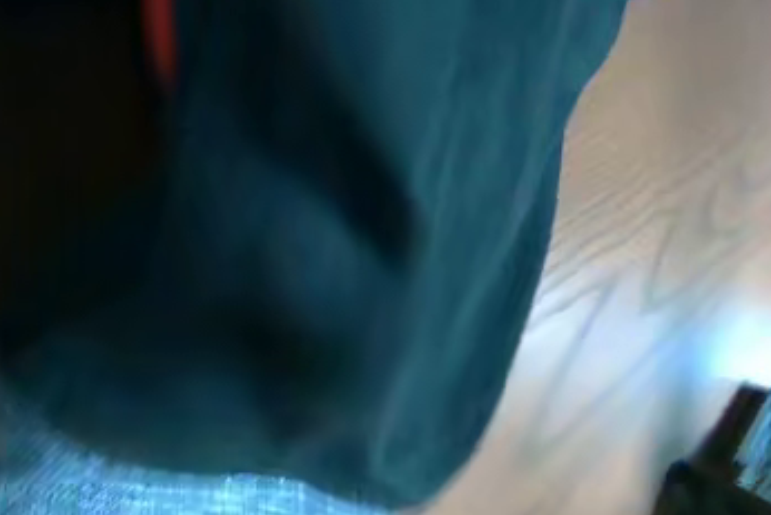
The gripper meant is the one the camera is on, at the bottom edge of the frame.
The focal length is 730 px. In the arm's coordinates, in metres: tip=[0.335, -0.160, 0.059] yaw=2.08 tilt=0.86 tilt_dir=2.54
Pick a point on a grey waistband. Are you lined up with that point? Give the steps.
Grey waistband: at (183, 513)
Going straight down, the gripper lands at: (218, 466)
Offset right in the image ≈ 0.003 m
Offset up in the image ≈ -0.012 m
Image right, in the arm's axes = (cos(yaw), sin(yaw)) = (cos(2.08), sin(2.08)) = (-0.487, 0.873)
Image up, in the arm's axes = (-sin(yaw), cos(yaw)) = (-0.873, -0.487)
Move = offset right * image right + offset up * image up = 0.003 * (-0.487, 0.873) + (-0.012) * (-0.873, -0.487) = (0.009, 0.008) m
Target = tip + move = (0.335, -0.160) + (0.009, 0.008) = (0.344, -0.152) m
Length of the move = sqrt(0.009^2 + 0.008^2) = 0.012 m
Lined up (within 0.02 m)? 0.012 < 0.02, so yes
